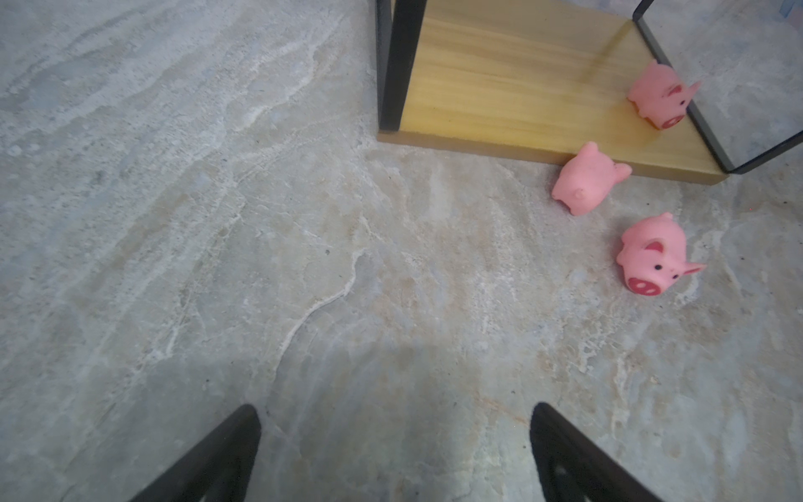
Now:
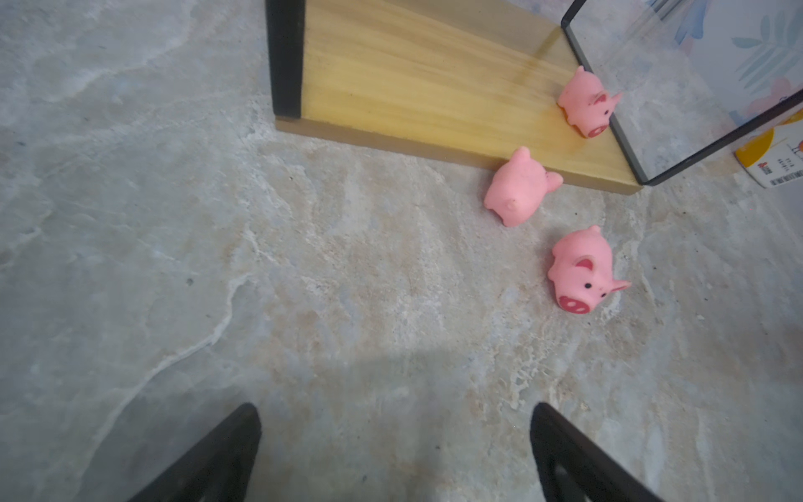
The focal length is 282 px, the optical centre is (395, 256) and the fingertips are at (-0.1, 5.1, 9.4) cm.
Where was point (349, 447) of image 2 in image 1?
[442, 380]
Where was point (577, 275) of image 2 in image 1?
[646, 257]
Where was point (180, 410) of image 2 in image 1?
[328, 337]
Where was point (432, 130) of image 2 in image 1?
[503, 133]
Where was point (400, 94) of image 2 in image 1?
[474, 104]
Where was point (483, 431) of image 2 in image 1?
[553, 386]
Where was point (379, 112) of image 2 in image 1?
[457, 121]
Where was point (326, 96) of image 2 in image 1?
[414, 111]
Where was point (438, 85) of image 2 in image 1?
[507, 93]
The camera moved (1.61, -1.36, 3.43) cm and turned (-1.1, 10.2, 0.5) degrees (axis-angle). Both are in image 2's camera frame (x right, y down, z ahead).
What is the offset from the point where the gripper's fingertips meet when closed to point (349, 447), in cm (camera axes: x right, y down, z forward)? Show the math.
In image 1: (442, 380)
Lens distortion: small
With the camera's turn undone = (442, 380) rotated by (1.1, -10.2, -0.5) degrees = (392, 372)
Shift in y = 372 - 447 = -75 px
Pixels from centre = 372 - 256 = 116 px
Depth = (focal length × move down - pixels from centre × move ahead) / shift = (282 × (-1.36) - 116 × 3.43) / (-75) = (-383.52 - 397.88) / (-75) = -781.4 / (-75) = 10.4 cm
Right of the camera ≈ -1.7 cm
Down from the camera ≈ 6.6 cm
Offset = (right, down, depth) - fingertips = (-1.7, 6.6, 10.4) - (-0.1, 5.1, 9.4) = (-1.6, 1.5, 1.0) cm
Would the fingertips close on that exact spot? maybe
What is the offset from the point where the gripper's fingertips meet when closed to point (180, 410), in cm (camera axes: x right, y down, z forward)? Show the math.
In image 1: (328, 337)
Lens distortion: small
With the camera's turn undone = (328, 337) rotated by (1.1, -10.2, -0.5) degrees = (273, 337)
Shift in x = 273 - 180 = 93 px
Pixels from centre = 273 - 395 = -122 px
Depth = (focal length × move right - pixels from centre × move ahead) / shift = (282 × 1.61 - (-122) × 3.43) / 93 = (454.02 - (-418.46)) / 93 = 872.48 / 93 = 9.4 cm
Right of the camera ≈ -7.2 cm
Down from the camera ≈ 4.8 cm
Offset = (right, down, depth) - fingertips = (-7.2, 4.8, 9.4) - (-0.1, 5.1, 9.4) = (-7.1, -0.3, 0.0) cm
Would the fingertips close on that exact spot? no
